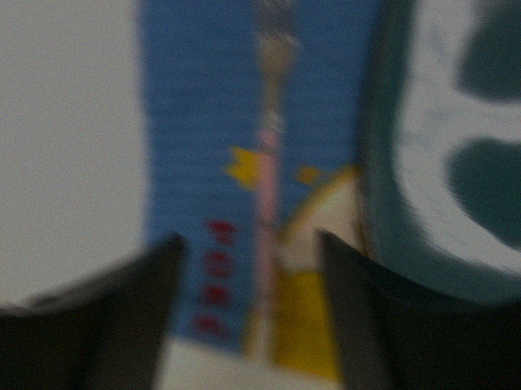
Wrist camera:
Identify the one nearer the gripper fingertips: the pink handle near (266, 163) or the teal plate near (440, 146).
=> pink handle
